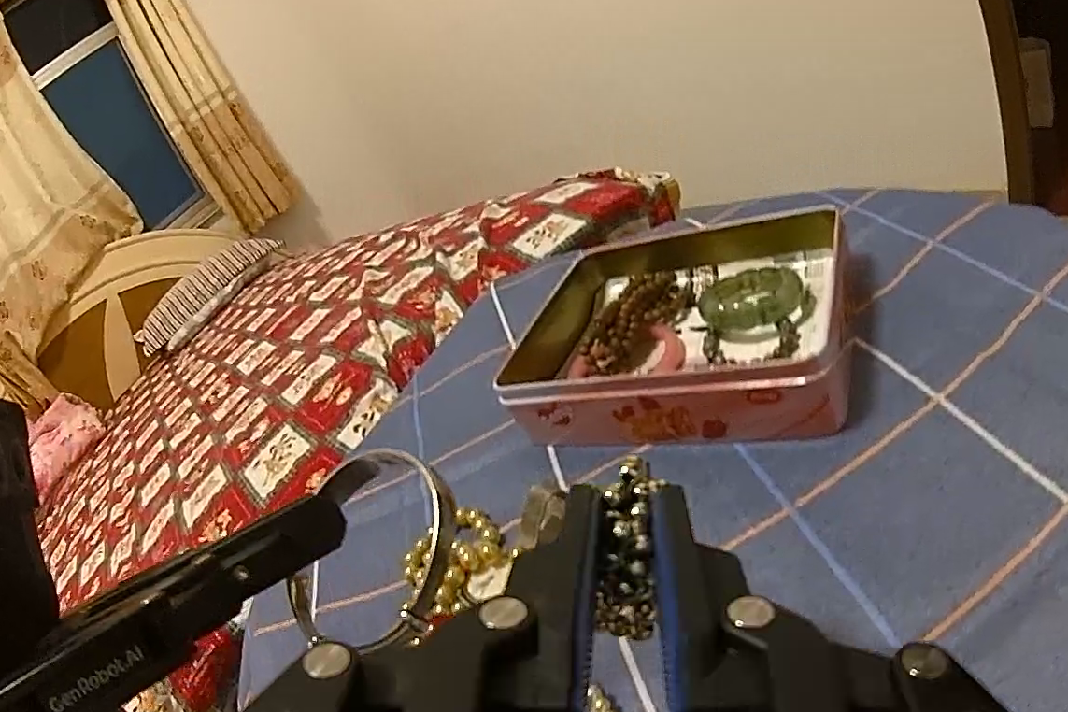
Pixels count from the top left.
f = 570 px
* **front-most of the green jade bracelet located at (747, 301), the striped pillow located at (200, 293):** the green jade bracelet
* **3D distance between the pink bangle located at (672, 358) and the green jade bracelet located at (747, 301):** 6 cm
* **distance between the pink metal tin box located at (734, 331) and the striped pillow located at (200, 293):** 189 cm
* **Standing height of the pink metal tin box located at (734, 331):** 5 cm
